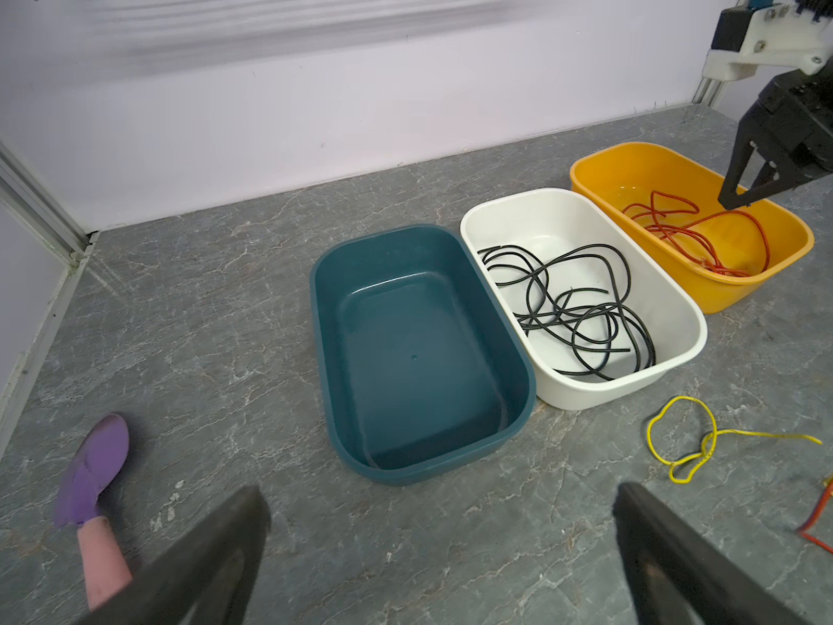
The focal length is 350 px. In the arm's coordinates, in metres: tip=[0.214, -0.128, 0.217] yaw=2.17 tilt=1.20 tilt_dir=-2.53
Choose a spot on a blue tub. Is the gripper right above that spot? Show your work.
Blue tub: at (424, 365)
Going straight down, the gripper lands at: (437, 595)
Offset right in the image ≈ -0.010 m
Offset up in the image ≈ 0.175 m
Image right, in the arm's axes = (cos(yaw), sin(yaw)) = (cos(2.17), sin(2.17)) = (-0.564, 0.826)
Image up, in the arm's axes = (-sin(yaw), cos(yaw)) = (-0.826, -0.564)
Move = offset right × image right + offset up × image up = -0.010 × (-0.564, 0.826) + 0.175 × (-0.826, -0.564) = (-0.139, -0.107) m
Target = tip + move = (0.214, -0.128) + (-0.139, -0.107) = (0.075, -0.235) m
Distance to move = √((-0.139)² + (-0.107)²) = 0.175 m
Lined up (within 0.02 m)? 0.175 ≥ 0.02, so no
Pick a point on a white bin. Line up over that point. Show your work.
White bin: at (546, 220)
Going straight down, the gripper lands at: (437, 595)
Offset right in the image ≈ 0.148 m
Offset up in the image ≈ 0.358 m
Image right, in the arm's axes = (cos(yaw), sin(yaw)) = (cos(2.17), sin(2.17)) = (-0.564, 0.826)
Image up, in the arm's axes = (-sin(yaw), cos(yaw)) = (-0.826, -0.564)
Move = offset right × image right + offset up × image up = 0.148 × (-0.564, 0.826) + 0.358 × (-0.826, -0.564) = (-0.379, -0.080) m
Target = tip + move = (0.214, -0.128) + (-0.379, -0.080) = (-0.165, -0.208) m
Distance to move = √((-0.379)² + (-0.080)²) = 0.387 m
Lined up already (within 0.02 m)? 0.387 ≥ 0.02, so no
